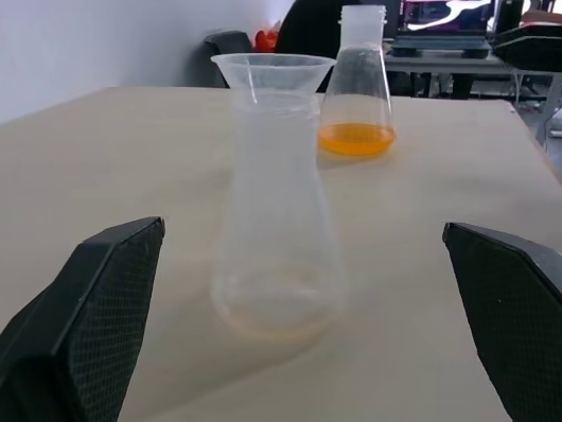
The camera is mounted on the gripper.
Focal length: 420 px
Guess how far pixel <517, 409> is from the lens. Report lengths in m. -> Around 0.074 metres.
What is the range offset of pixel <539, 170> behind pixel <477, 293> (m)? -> Depth difference is 0.387 metres.
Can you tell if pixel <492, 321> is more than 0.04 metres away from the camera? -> yes
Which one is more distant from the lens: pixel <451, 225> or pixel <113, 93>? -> Pixel <113, 93> sits farther back.
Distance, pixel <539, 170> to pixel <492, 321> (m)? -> roughly 0.473 metres
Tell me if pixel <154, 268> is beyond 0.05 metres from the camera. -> yes
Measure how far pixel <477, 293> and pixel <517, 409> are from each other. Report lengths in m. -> Roughly 0.023 metres.
